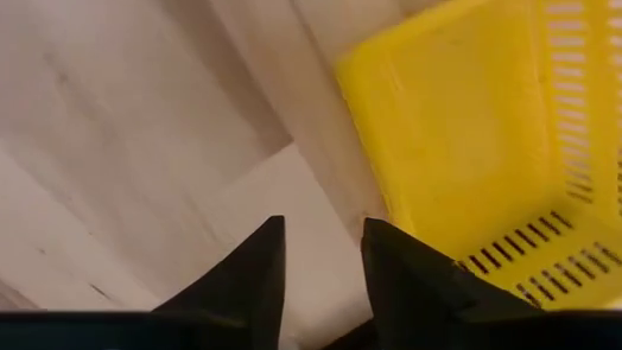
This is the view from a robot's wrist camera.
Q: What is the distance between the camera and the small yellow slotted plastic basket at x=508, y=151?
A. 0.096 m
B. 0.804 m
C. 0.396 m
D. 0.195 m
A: D
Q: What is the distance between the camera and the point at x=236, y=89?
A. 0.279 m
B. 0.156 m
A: B
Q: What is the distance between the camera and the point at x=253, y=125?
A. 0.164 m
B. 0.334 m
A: A
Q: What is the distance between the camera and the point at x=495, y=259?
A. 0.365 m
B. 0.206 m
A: B
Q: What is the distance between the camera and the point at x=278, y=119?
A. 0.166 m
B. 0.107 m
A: A
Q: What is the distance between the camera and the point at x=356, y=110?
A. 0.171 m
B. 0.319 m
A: A
